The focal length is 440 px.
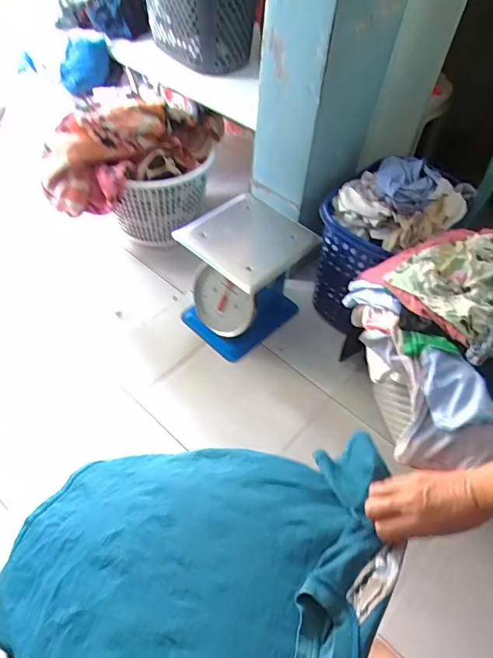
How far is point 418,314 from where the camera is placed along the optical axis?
0.865m

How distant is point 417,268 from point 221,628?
73.2 cm

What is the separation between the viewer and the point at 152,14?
153.2 cm

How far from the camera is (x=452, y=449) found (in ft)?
2.780

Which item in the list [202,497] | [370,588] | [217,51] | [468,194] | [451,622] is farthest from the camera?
[217,51]

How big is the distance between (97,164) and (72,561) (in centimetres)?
117.4

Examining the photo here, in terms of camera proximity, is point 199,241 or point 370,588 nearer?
point 370,588

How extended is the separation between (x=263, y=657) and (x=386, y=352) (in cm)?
61.5

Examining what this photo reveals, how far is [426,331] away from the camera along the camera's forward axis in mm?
856

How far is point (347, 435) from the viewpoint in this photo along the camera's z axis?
1197 mm

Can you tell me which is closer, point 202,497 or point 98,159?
point 202,497

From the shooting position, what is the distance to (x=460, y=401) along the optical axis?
80.4 centimetres

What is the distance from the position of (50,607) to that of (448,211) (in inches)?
45.41

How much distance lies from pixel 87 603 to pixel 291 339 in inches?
38.34

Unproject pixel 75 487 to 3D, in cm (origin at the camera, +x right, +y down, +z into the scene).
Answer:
(-26.3, 24.2, 68.2)

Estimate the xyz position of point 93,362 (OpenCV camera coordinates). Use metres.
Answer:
(-0.483, 0.105, 1.408)

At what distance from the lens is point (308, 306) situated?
147.1cm

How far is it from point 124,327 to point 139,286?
0.160 m

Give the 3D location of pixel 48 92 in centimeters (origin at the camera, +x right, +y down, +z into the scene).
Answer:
(-77.5, -92.7, 174.1)

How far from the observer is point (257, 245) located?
1.190 metres

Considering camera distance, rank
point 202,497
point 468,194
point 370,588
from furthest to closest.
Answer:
1. point 468,194
2. point 202,497
3. point 370,588

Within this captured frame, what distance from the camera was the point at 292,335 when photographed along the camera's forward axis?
1.400m

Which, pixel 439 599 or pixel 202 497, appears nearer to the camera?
pixel 202 497
